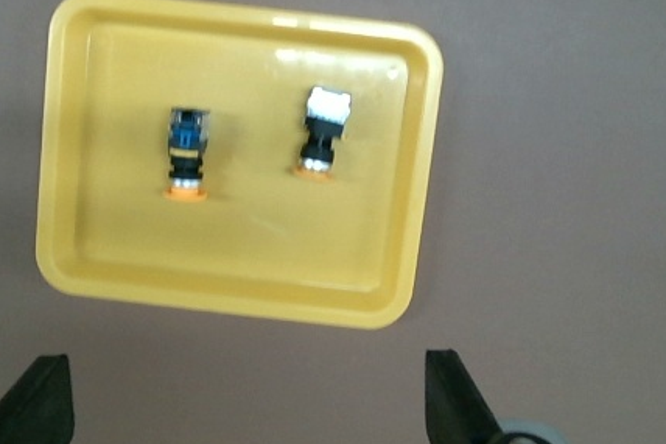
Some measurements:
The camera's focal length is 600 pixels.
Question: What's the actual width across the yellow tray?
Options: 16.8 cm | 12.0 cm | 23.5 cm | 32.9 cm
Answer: 32.9 cm

